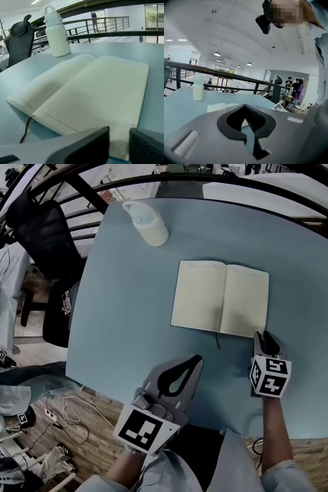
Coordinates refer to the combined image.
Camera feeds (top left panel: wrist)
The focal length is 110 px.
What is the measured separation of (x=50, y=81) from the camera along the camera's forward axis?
236 mm

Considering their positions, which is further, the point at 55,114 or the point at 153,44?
the point at 153,44

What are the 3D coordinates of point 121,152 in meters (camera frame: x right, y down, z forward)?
(0.038, 0.079, 0.100)

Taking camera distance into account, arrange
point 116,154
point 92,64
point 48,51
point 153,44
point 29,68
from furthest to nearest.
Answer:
1. point 48,51
2. point 29,68
3. point 153,44
4. point 92,64
5. point 116,154

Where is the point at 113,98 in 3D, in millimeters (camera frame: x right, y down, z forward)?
(46, 25, 151)

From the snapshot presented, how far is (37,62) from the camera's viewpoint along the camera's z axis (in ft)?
1.64

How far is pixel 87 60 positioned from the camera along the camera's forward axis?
0.29 m

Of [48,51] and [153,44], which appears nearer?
[153,44]

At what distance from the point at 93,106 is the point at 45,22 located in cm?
42.7

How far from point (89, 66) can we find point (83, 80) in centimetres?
5.7

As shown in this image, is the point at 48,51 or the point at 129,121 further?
the point at 48,51

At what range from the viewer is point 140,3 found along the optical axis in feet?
1.33

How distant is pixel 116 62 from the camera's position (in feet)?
0.81

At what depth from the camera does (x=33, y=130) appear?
154 millimetres

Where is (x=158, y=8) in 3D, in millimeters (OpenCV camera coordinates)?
(4027, -4349, 4121)

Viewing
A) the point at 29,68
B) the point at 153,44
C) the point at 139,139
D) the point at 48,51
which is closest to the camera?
the point at 139,139

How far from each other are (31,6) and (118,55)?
23.289ft

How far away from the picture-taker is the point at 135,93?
0.15 meters

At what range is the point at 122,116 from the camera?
0.402ft

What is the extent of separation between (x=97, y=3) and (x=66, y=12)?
25.8cm

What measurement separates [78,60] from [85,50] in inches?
8.12

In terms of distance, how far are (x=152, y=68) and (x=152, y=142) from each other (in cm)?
20.2

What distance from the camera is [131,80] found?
0.578 ft
